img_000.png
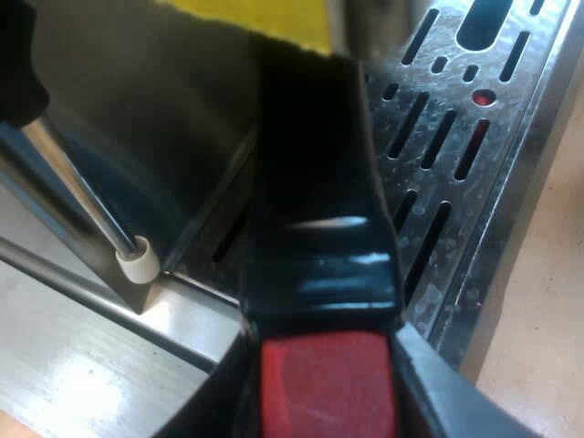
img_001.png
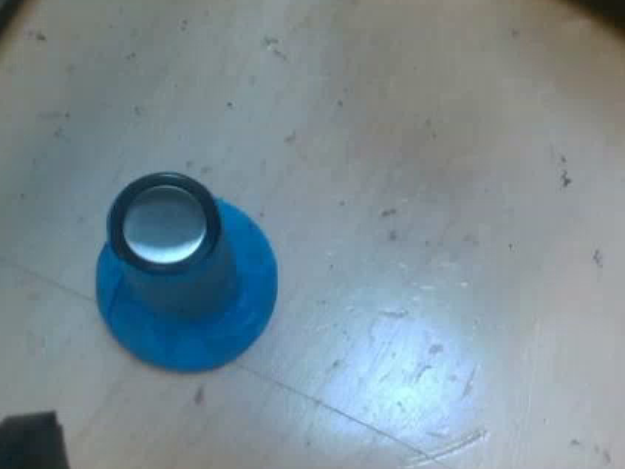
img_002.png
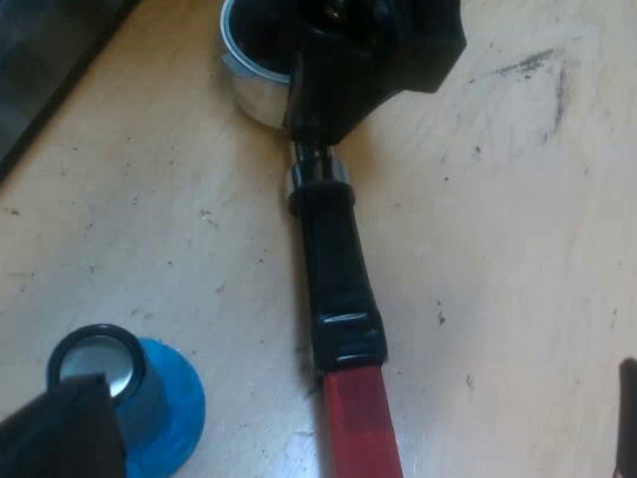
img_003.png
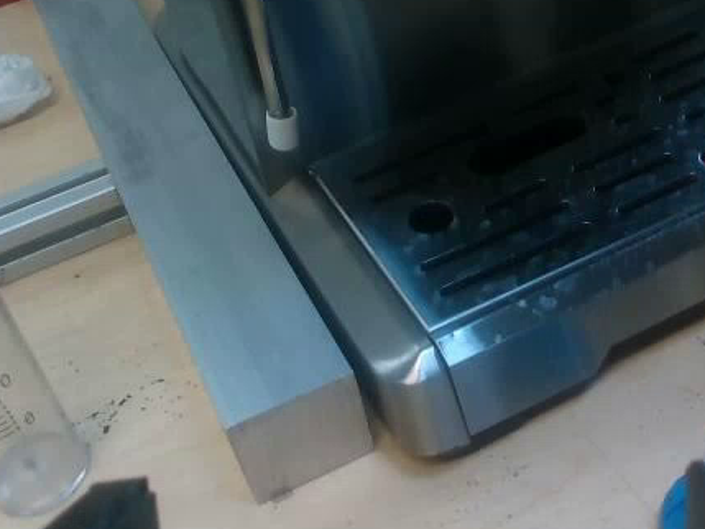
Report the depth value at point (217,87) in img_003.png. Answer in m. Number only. 0.461
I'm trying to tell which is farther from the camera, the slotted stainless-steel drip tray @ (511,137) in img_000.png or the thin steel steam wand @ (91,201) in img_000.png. slotted stainless-steel drip tray
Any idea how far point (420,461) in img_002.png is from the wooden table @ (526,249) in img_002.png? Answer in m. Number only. 0.099
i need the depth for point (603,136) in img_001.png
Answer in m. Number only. 0.282
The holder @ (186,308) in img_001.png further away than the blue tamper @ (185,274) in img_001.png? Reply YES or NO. YES
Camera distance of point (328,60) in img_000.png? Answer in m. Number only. 0.113
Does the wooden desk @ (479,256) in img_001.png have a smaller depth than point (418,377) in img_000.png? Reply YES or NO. NO
